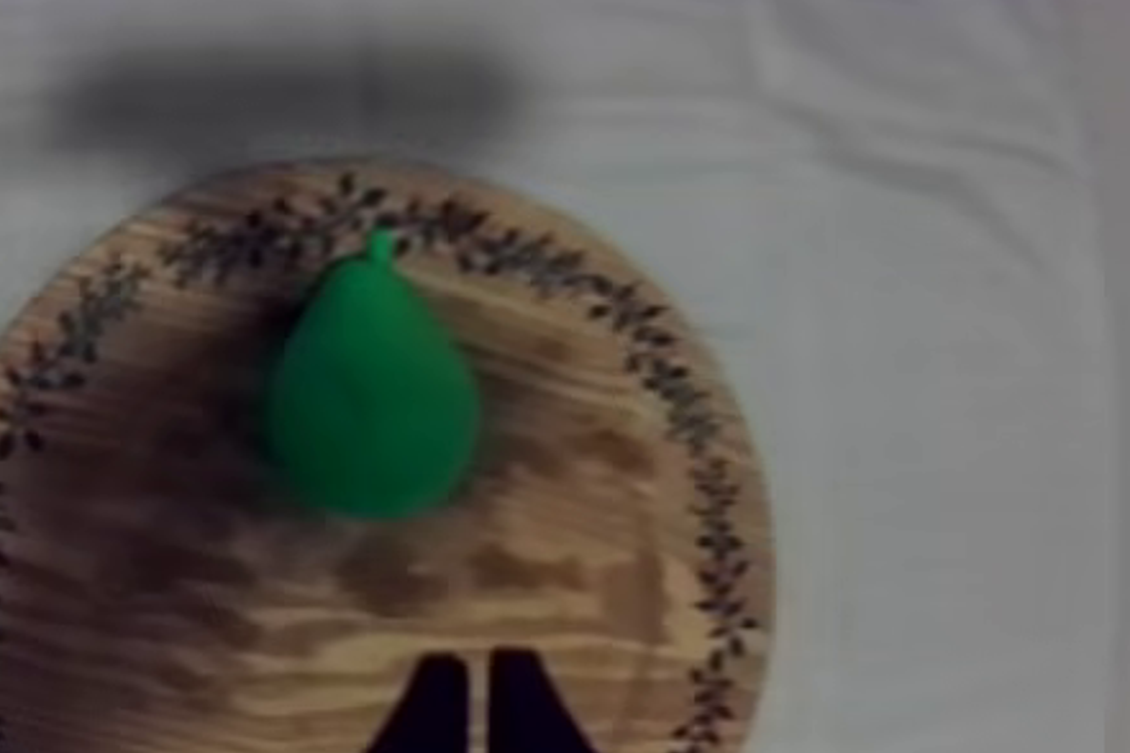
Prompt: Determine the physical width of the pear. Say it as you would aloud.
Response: Six centimetres

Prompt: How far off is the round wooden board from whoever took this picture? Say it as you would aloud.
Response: Thirty-one centimetres

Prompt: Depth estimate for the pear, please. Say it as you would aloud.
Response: Twenty-seven centimetres

